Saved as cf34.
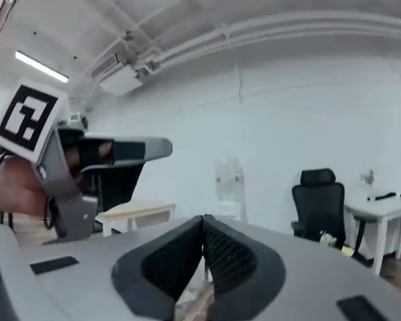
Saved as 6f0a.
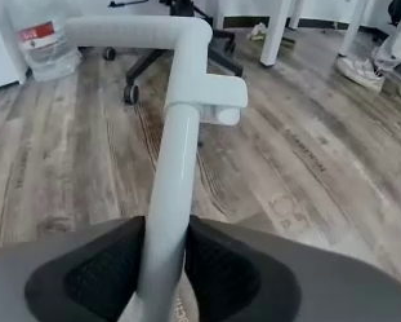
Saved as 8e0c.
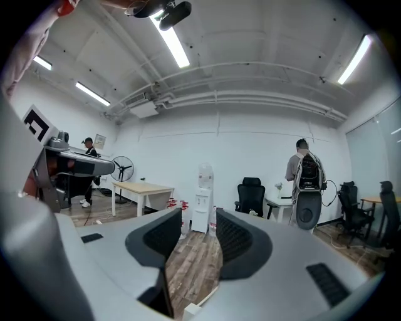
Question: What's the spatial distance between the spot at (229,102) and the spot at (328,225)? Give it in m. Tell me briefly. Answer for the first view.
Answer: Around 1.73 metres, point to point.

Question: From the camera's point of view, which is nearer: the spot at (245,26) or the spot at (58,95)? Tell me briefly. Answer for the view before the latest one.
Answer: Going with the spot at (58,95).

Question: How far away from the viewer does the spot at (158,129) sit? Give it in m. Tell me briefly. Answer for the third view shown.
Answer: Approximately 2.61 metres.

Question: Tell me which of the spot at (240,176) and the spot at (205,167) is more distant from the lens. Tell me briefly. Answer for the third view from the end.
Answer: The spot at (205,167).

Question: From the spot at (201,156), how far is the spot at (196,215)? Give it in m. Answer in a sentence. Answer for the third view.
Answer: I get 1.21 metres.

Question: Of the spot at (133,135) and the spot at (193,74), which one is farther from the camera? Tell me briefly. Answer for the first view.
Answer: the spot at (133,135)

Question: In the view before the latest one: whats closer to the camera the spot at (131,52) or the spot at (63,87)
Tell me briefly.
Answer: Closer: the spot at (63,87)

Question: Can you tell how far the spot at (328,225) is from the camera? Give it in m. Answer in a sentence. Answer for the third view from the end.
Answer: It's roughly 0.94 metres from the lens.

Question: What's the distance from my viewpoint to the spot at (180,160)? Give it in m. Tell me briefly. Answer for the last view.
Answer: Looks like 2.21 metres.

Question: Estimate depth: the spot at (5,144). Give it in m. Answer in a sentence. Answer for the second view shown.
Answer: That's 0.44 metres.

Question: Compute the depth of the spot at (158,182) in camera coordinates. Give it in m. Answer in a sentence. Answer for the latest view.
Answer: The depth is 2.27 metres.

